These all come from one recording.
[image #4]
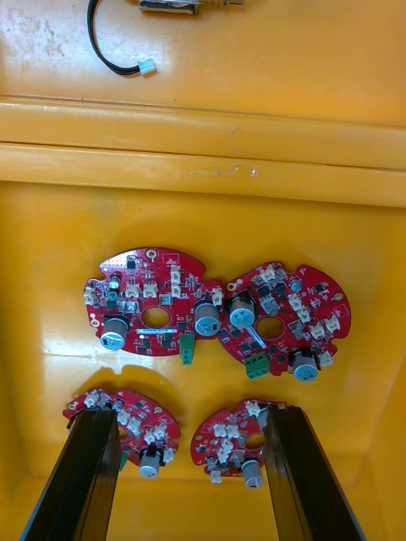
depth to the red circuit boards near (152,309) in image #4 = 8.9 inches
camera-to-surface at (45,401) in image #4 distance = 10.3 inches
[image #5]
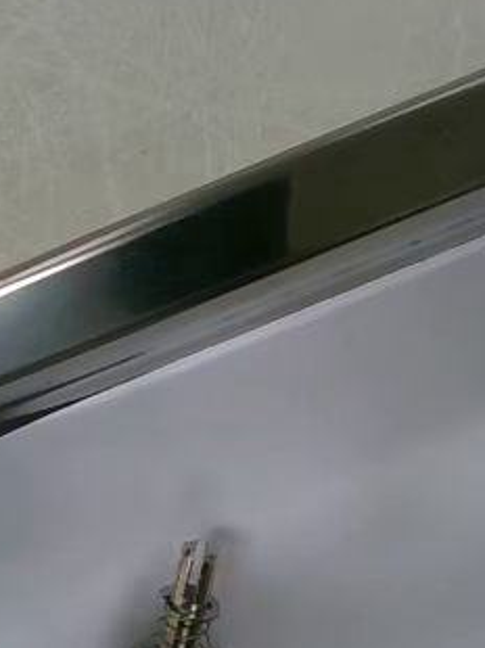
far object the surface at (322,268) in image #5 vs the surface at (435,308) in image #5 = the surface at (435,308) in image #5
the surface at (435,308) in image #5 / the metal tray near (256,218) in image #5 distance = 1.7 inches
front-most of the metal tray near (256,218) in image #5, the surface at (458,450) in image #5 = the metal tray near (256,218) in image #5
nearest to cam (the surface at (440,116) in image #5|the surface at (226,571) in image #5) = the surface at (440,116) in image #5
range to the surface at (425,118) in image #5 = 3.6 inches
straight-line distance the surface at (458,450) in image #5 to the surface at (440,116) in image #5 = 2.2 inches
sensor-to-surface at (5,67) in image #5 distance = 4.7 inches
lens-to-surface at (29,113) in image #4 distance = 6.5 inches
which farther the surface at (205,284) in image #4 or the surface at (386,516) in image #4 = the surface at (386,516) in image #4
